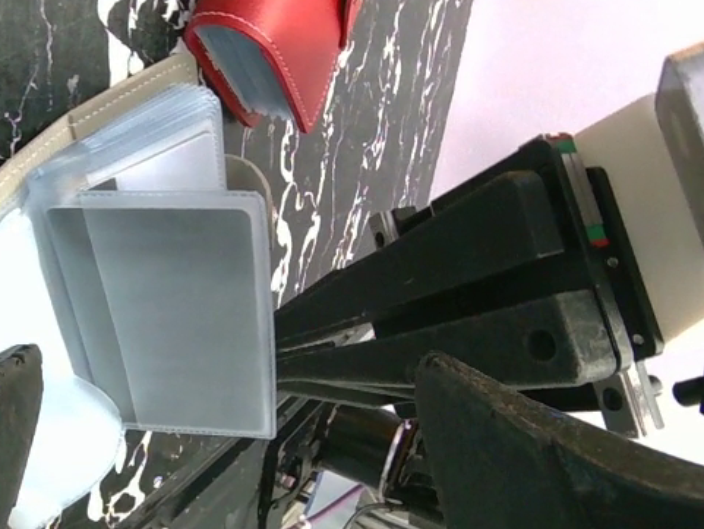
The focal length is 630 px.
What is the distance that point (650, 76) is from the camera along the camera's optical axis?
25.25 inches

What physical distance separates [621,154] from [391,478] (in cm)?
35.5

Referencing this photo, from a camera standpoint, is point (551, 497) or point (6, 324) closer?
point (551, 497)

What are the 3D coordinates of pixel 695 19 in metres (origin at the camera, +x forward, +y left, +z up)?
(0.620, -0.295, 0.213)

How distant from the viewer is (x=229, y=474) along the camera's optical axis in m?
0.369

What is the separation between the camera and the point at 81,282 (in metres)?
0.166

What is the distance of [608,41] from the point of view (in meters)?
0.645

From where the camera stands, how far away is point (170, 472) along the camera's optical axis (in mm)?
290

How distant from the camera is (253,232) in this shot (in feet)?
0.514

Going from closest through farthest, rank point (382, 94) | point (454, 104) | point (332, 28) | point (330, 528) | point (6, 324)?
point (6, 324) → point (332, 28) → point (382, 94) → point (330, 528) → point (454, 104)

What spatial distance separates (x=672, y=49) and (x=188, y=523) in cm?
58.2

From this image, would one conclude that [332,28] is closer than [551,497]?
No

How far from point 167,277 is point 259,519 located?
0.319 m

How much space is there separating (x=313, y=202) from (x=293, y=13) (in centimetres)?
17.0

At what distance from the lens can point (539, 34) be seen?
662mm

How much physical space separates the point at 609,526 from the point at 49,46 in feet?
0.527

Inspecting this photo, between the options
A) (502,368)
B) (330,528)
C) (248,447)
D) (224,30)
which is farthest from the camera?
(330,528)

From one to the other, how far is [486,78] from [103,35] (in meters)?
0.561

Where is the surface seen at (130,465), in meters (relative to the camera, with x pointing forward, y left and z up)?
(0.252, 0.093, -0.085)

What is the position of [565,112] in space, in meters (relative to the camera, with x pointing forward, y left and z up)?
(0.669, -0.204, 0.148)

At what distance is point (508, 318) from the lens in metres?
0.167

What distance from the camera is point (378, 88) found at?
438 millimetres

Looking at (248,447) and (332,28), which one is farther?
(248,447)
